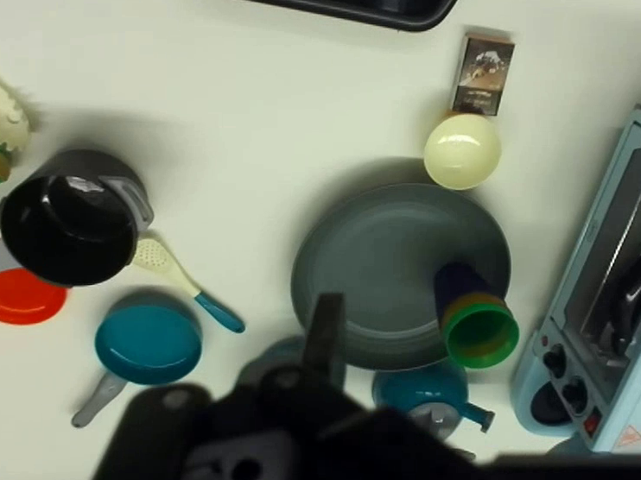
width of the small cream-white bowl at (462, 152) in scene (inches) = 3.2
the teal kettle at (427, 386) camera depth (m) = 0.762
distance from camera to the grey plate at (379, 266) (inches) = 28.8
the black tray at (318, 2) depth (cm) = 56.5
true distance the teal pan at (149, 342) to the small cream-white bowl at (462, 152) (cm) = 41.3
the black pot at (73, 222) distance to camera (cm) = 64.3
